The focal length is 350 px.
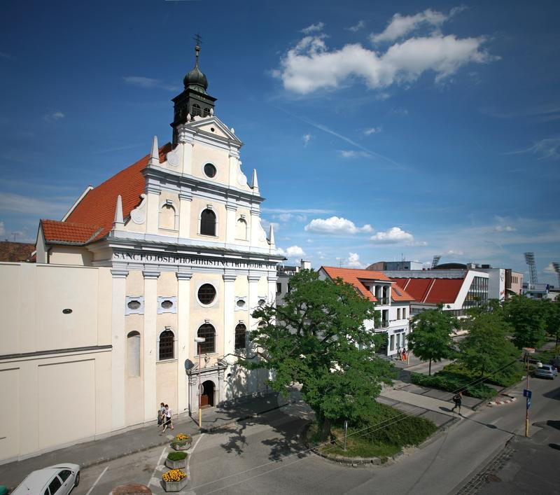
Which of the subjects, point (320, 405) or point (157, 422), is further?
point (157, 422)

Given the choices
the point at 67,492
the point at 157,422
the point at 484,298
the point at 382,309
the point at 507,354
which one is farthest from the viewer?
the point at 484,298

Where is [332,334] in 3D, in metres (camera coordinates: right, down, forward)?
(2.85, 4.75, 18.98)

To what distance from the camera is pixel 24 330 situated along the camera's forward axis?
1770 centimetres

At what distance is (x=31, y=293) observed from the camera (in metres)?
17.9

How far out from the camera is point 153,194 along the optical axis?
2262cm

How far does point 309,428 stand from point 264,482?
19.6ft

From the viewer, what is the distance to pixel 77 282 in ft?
63.8

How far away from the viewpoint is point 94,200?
104ft

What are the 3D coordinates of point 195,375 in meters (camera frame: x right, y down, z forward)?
(-5.66, 8.60, 23.30)

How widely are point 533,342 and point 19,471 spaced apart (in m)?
46.9

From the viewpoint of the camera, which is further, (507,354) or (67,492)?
(507,354)

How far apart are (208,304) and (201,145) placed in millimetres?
11525

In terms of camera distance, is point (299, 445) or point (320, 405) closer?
point (320, 405)

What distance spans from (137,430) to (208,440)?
4345 mm

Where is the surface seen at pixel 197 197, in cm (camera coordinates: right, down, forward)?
(-588, -355, 2483)

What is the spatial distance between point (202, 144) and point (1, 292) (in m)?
15.1

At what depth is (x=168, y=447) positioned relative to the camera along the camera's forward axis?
19000 millimetres

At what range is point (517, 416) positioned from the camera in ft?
80.3

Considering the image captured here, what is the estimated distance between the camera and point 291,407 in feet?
84.2

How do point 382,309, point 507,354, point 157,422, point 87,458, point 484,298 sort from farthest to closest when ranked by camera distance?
point 484,298
point 382,309
point 507,354
point 157,422
point 87,458

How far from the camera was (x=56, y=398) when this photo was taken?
18.5 meters

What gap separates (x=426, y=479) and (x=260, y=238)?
747 inches
